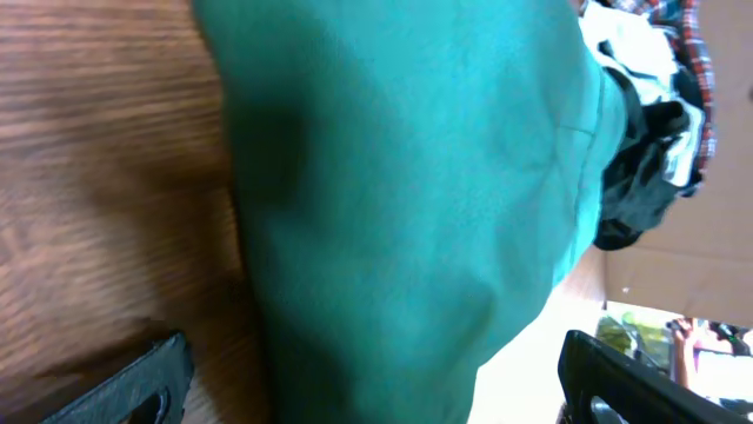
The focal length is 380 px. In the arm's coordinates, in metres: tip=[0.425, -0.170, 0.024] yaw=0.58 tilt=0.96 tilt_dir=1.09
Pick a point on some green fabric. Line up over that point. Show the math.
Green fabric: at (419, 110)
Spot straight below the gripper: (338, 336)
Offset right in the picture ≈ 0.018 m
Offset up in the picture ≈ 0.062 m
Picture right, in the arm's axes = (cos(yaw), sin(yaw)) = (cos(0.58), sin(0.58)) = (0.836, 0.548)
Picture up, in the arm's axes = (-sin(yaw), cos(yaw)) = (-0.548, 0.836)
Move = offset right · picture right + offset up · picture up = 0.018 · (0.836, 0.548) + 0.062 · (-0.548, 0.836) = (-0.019, 0.062) m
Target = tip + move = (0.425, -0.170) + (-0.019, 0.062) = (0.406, -0.108) m
Distance to move = √((-0.019)² + 0.062²) = 0.065 m
Lined up before the move (within 0.02 m)? 0.065 ≥ 0.02, so no
